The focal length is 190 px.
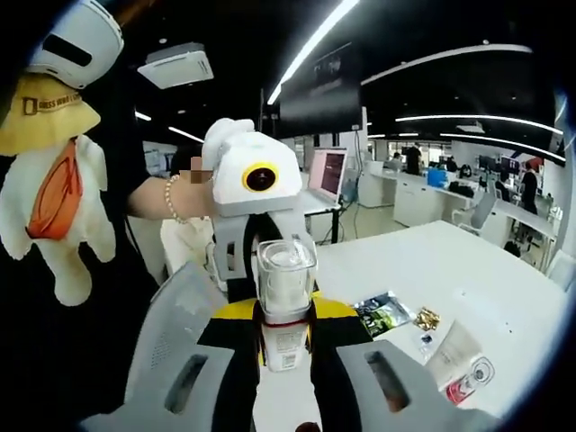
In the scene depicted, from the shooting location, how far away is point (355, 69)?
471mm

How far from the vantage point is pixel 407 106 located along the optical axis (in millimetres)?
3451

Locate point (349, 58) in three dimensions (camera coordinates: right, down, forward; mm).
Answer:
(229, -563, 476)

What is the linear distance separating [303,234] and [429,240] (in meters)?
0.821

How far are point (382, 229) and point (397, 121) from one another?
3777 mm

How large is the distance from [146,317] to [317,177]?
89.8 cm

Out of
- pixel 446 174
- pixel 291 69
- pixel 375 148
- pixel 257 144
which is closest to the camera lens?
pixel 257 144

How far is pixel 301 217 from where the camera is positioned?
183 millimetres

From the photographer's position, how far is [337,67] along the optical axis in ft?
1.771

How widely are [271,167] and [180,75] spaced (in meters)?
3.133

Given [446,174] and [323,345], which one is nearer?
[323,345]

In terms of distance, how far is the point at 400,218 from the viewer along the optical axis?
2668 millimetres

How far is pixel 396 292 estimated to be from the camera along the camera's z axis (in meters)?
0.432

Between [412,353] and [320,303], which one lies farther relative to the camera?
[412,353]

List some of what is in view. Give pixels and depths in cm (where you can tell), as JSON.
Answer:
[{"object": "sachet", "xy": [380, 312], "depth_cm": 37.1}, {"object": "tube", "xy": [459, 355]}, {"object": "plush toy", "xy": [54, 189]}, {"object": "wrapper", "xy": [425, 318], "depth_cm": 31.5}]

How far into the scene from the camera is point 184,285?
0.296m

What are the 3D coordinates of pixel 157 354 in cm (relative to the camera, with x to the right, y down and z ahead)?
(-17.5, 18.8, 16.4)

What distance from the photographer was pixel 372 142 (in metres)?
4.771
